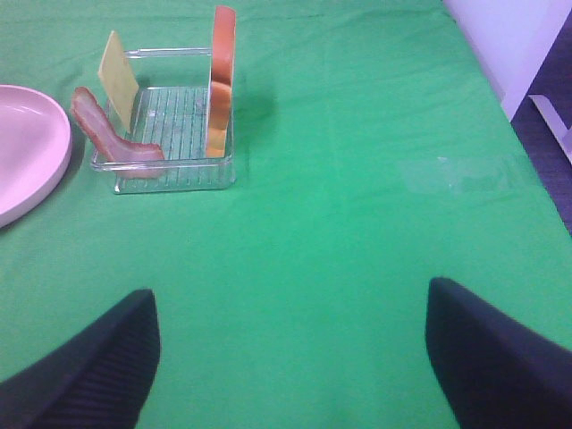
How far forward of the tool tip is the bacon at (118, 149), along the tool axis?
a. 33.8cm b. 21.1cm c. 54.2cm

a

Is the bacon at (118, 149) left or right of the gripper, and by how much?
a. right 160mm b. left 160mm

b

